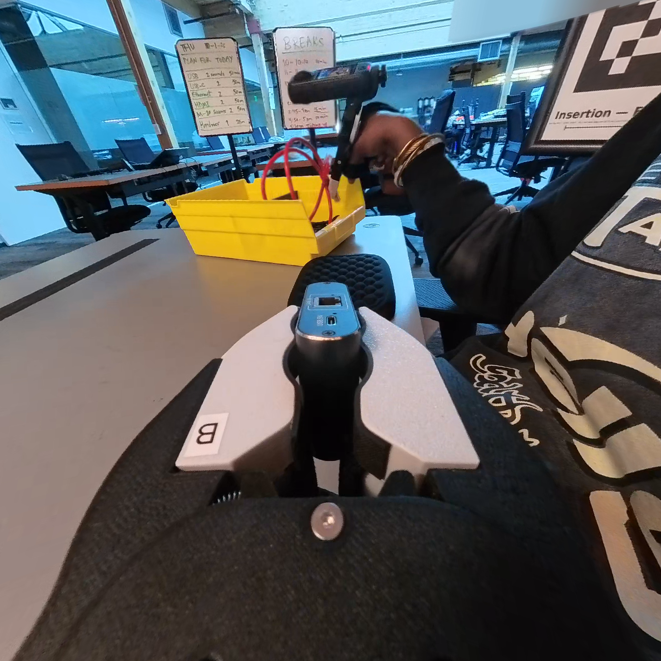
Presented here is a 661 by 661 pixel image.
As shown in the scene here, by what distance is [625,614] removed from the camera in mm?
110

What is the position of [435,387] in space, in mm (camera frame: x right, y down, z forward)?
(31, 17, 82)

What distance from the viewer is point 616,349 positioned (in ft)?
0.487

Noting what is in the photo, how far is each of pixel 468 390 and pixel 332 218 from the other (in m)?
0.514

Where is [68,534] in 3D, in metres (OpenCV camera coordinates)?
(-0.149, 0.116, 0.157)

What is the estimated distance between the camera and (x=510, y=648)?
37mm

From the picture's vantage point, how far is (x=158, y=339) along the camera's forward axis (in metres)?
0.313

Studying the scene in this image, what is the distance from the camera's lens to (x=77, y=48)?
3.880m

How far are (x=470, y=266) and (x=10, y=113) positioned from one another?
6.195m

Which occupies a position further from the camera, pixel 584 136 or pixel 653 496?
pixel 584 136

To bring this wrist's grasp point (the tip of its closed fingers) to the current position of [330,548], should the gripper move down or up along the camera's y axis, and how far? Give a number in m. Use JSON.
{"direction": "down", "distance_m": 0.046}

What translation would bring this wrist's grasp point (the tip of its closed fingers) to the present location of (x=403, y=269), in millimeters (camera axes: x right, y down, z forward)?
(109, -82, 268)

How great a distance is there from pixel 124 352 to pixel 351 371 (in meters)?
0.308

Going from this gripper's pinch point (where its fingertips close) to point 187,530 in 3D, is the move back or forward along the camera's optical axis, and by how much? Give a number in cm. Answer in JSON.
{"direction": "back", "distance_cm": 9.5}

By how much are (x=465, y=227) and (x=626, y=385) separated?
0.299m

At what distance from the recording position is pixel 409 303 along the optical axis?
329 mm

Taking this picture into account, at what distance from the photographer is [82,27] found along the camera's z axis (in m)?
3.898

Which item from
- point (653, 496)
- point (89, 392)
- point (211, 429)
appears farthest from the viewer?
point (89, 392)

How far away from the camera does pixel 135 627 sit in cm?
3.9

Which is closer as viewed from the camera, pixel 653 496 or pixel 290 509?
pixel 290 509

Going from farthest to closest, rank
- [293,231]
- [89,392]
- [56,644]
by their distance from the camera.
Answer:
[293,231], [89,392], [56,644]

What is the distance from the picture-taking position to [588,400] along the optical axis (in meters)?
0.162

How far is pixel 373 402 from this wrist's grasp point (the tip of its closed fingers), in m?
0.074

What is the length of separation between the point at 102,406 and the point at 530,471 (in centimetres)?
29.7

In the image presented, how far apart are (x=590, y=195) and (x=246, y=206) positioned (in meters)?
0.403

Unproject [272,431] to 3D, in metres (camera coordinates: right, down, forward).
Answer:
(-0.014, 0.025, 0.069)
